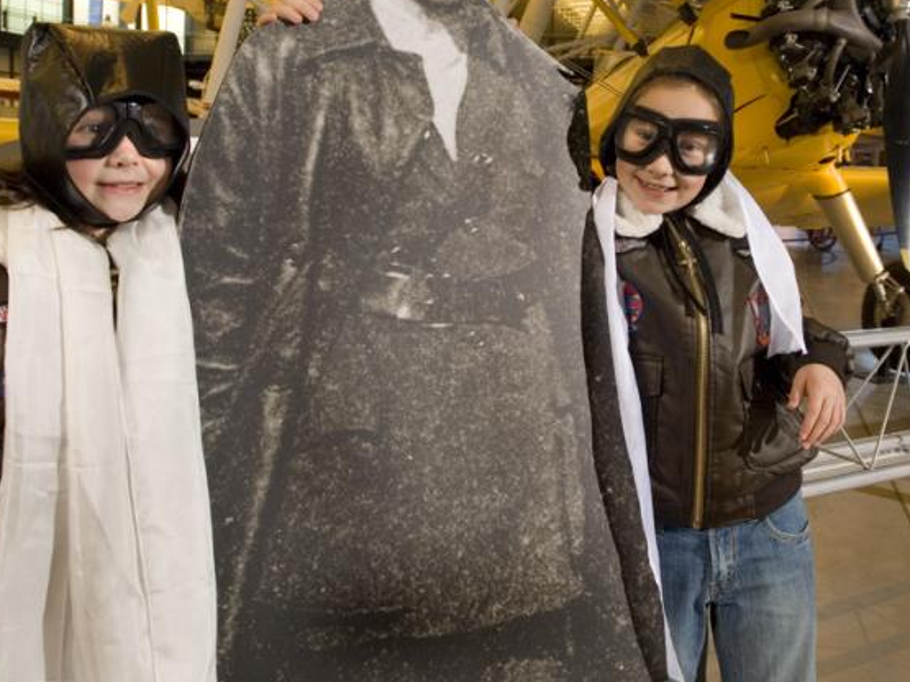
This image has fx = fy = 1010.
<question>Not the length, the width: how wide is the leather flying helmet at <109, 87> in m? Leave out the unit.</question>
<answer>0.23</answer>
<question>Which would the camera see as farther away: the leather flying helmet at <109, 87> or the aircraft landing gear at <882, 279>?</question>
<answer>aircraft landing gear</answer>
